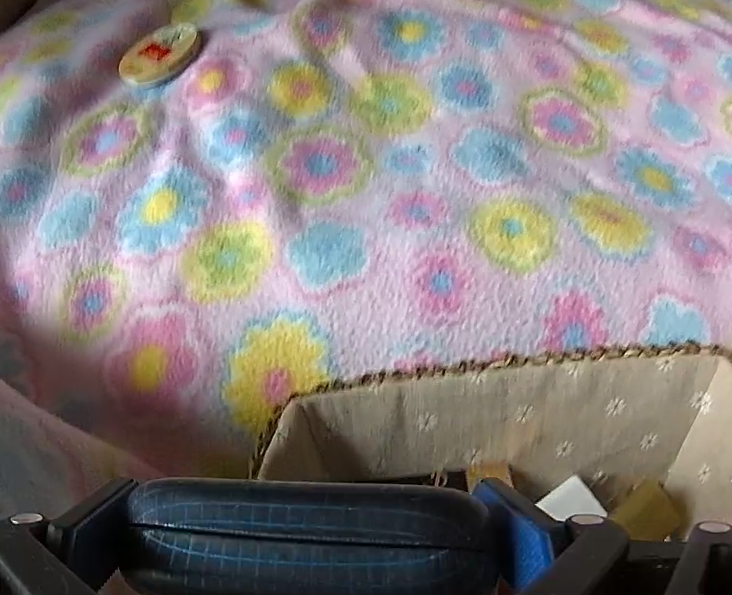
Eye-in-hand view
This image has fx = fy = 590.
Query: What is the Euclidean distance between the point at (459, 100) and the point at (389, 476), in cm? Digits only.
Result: 28.0
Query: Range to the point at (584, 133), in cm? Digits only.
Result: 40.3
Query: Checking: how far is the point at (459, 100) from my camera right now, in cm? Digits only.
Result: 41.9
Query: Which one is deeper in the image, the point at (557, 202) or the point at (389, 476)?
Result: point at (557, 202)
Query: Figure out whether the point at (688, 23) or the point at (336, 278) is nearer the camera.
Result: point at (336, 278)
